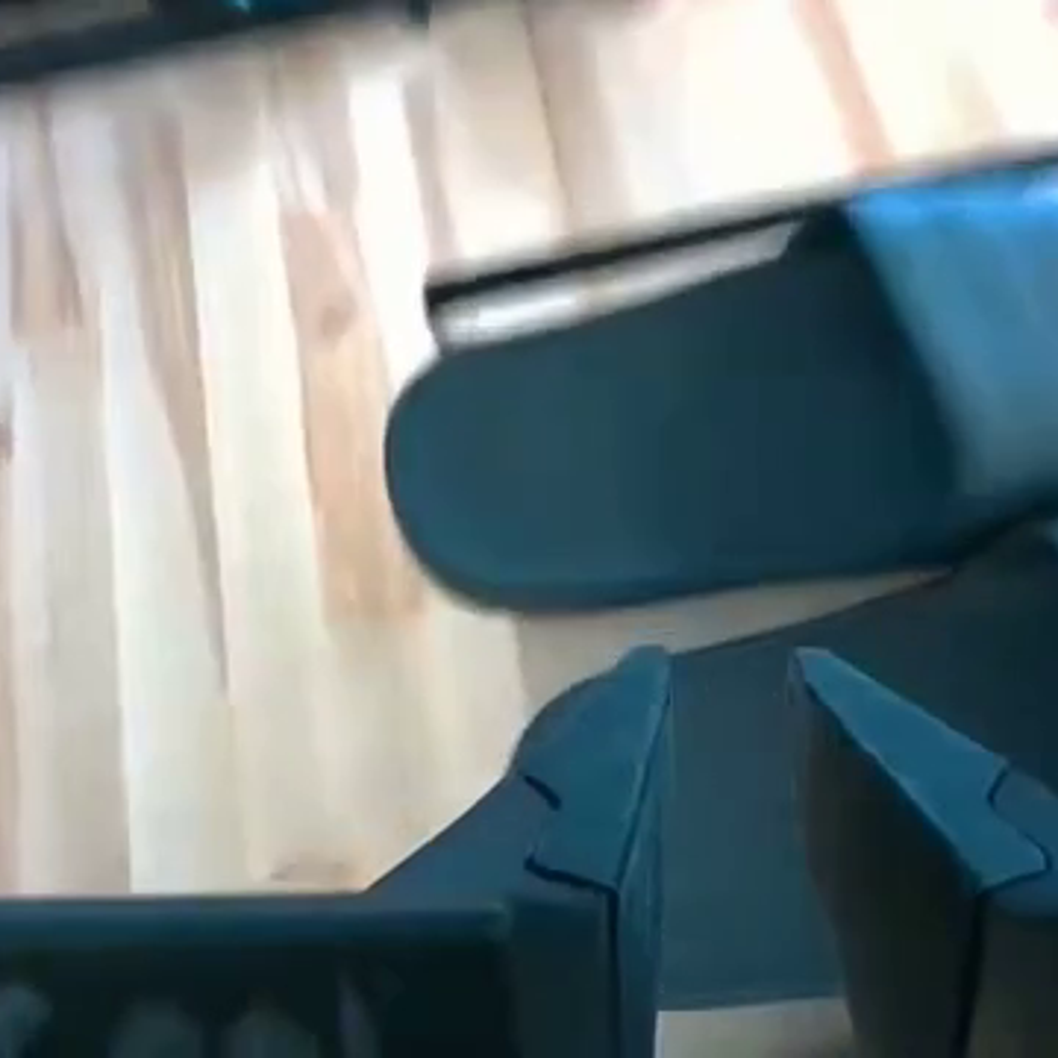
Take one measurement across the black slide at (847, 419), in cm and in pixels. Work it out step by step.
Real size ≈ 9.4 cm
Endpoints: (803, 221), (881, 568)
Apparent size = √((881 − 803)² + (568 − 221)²) = 356 px
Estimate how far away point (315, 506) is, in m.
0.425
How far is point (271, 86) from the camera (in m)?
0.493
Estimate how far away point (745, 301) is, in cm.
25.2
